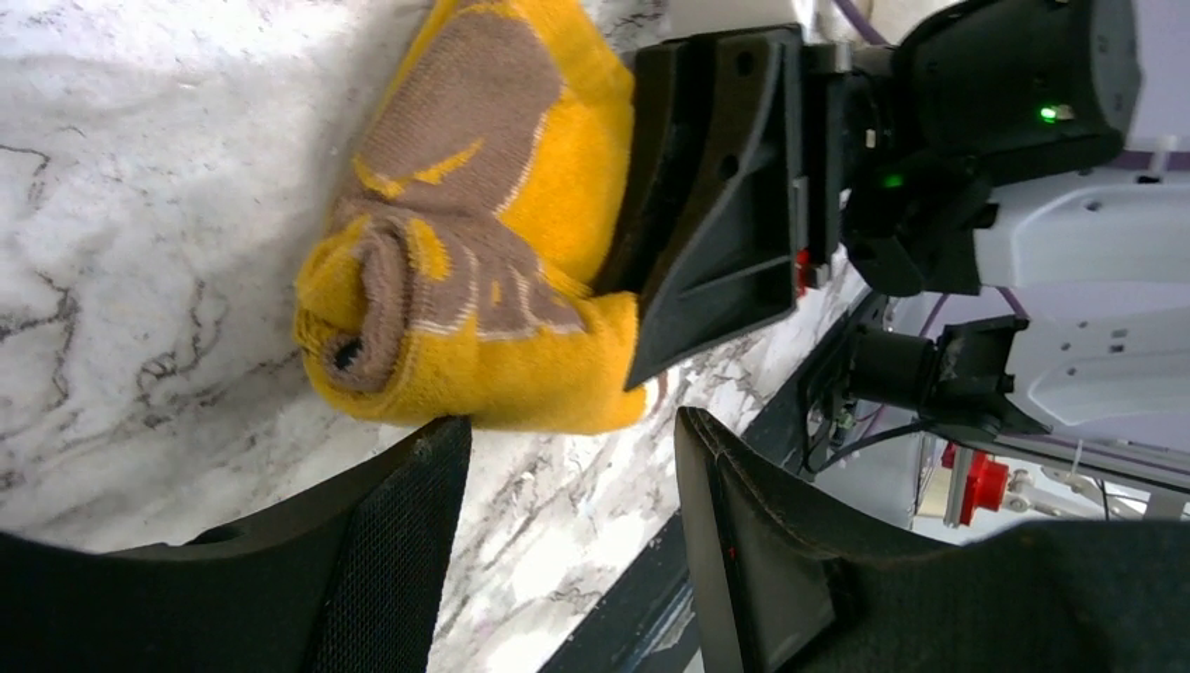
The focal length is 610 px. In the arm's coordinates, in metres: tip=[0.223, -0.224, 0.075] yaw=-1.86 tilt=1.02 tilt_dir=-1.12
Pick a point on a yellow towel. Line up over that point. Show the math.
Yellow towel: at (452, 325)
Where the gripper would land: (511, 400)
Offset right in the picture: about -0.016 m
Offset up in the picture: about 0.022 m
Picture right, in the arm's axes = (cos(yaw), sin(yaw)) = (cos(-1.86), sin(-1.86)) = (-0.285, -0.958)
Picture up, in the arm's axes = (-sin(yaw), cos(yaw)) = (0.958, -0.285)
Move = offset right * picture right + offset up * picture up = -0.016 * (-0.285, -0.958) + 0.022 * (0.958, -0.285) = (0.026, 0.009) m
Goal = tip + move = (0.223, -0.224) + (0.026, 0.009) = (0.249, -0.215) m
Distance to move = sqrt(0.026^2 + 0.009^2) = 0.028 m
Lined up before moving (within 0.02 m)? 0.028 >= 0.02, so no
